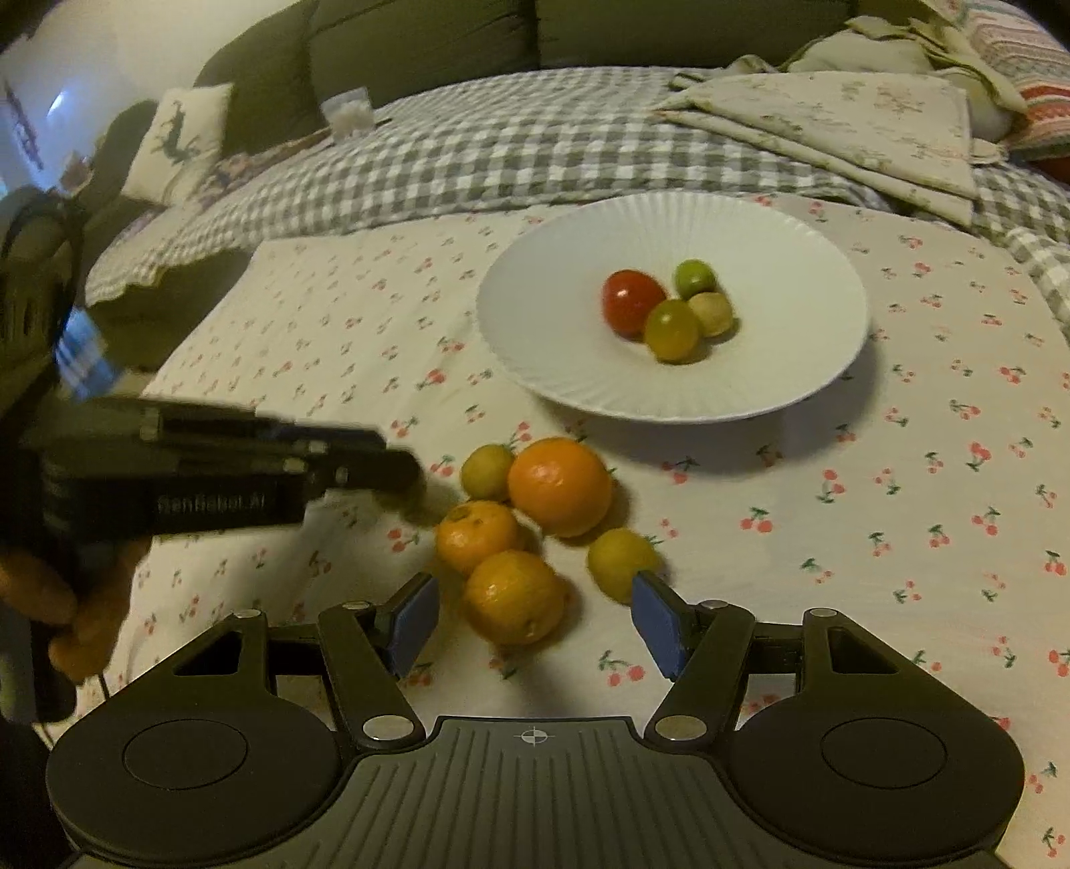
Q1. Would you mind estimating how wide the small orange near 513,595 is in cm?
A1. 3.7 centimetres

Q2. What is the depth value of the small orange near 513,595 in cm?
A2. 16.8 centimetres

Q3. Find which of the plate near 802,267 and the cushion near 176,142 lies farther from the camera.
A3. the cushion

